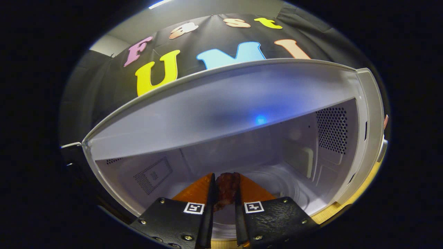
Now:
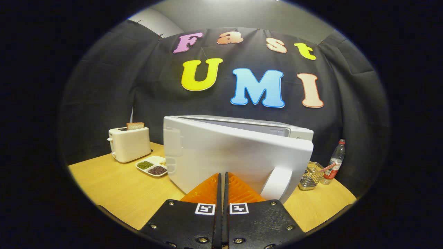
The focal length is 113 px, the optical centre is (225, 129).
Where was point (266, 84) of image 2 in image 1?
[245, 57]
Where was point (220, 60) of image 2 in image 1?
[177, 51]
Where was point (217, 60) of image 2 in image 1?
[173, 52]
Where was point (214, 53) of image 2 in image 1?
[168, 49]
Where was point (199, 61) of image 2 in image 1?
[152, 62]
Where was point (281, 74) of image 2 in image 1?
[257, 44]
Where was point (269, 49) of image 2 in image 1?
[231, 27]
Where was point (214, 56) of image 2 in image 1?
[168, 51]
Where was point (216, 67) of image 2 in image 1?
[173, 60]
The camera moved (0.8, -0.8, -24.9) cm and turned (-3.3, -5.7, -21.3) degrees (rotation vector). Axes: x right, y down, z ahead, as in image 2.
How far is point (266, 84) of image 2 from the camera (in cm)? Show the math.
In image 1: (245, 57)
Lens distortion: too large to triangulate
Depth ≈ 63.5 cm
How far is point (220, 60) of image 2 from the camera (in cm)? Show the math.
In image 1: (177, 51)
Lens distortion: too large to triangulate
Depth ≈ 69.1 cm
